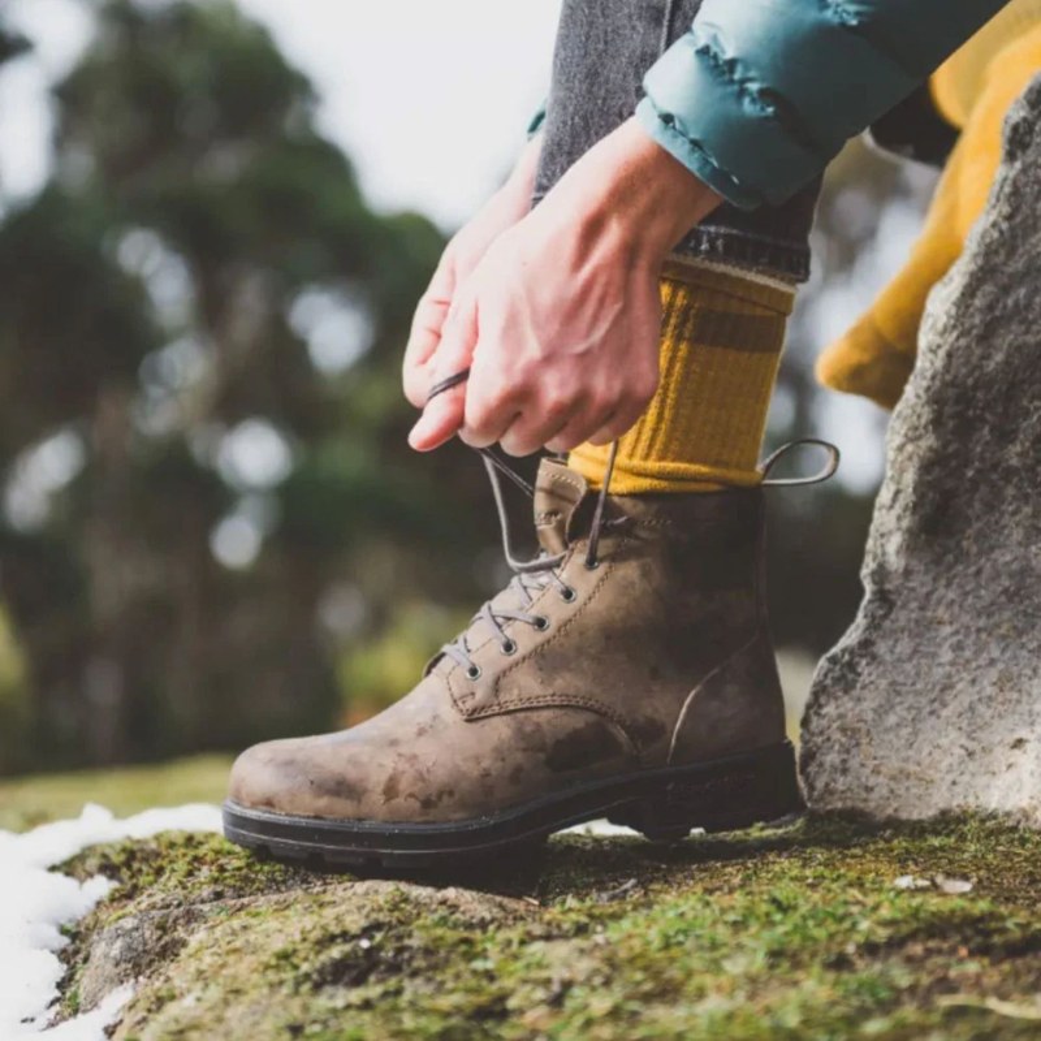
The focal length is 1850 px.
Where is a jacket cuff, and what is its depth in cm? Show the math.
Location: (722, 129)
Edges: (652, 67), (795, 191)
Size in pixels = √((795 − 652)² + (191 − 67)²) = 189 px
Real size ≈ 8.7 cm
Depth = focal length × real size / size in pixels = 1850 × 8.7 / 189 = 85.2 cm
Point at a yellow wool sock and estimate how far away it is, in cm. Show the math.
Location: (704, 387)
Edges: (655, 491), (754, 277)
Size in pixels = √((754 − 655)² + (491 − 277)²) = 236 px
Real size ≈ 12.7 cm
Depth = focal length × real size / size in pixels = 1850 × 12.7 / 236 = 99.6 cm
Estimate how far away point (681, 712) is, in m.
0.99
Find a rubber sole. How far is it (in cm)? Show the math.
Location: (544, 815)
Edges: (228, 838), (798, 787)
Size in pixels = √((798 − 228)² + (838 − 787)²) = 572 px
Real size ≈ 30.4 cm
Depth = focal length × real size / size in pixels = 1850 × 30.4 / 572 = 98.3 cm
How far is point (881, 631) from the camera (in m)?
1.06
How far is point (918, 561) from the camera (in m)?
1.05
